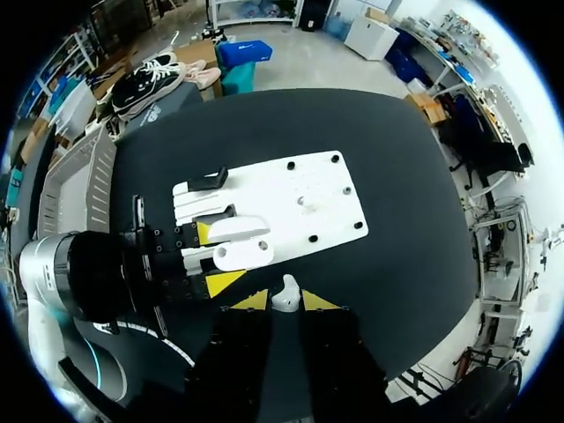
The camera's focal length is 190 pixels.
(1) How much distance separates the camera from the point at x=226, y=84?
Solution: Depth: 85.1 cm.
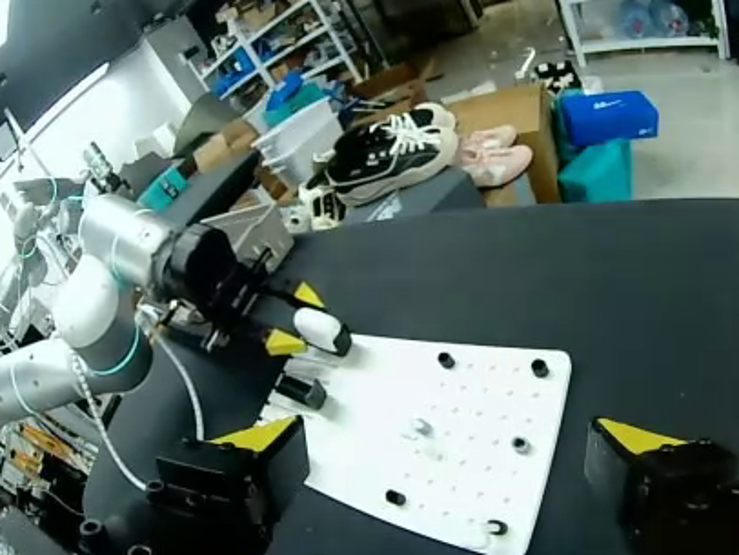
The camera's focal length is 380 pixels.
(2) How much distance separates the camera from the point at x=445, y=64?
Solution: Depth: 359.6 cm.
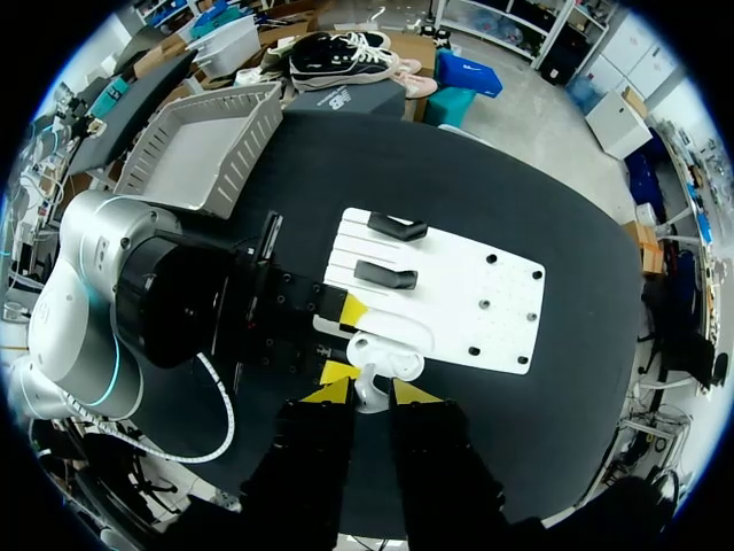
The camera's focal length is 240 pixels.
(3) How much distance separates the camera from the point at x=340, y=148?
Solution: Depth: 32.2 cm.
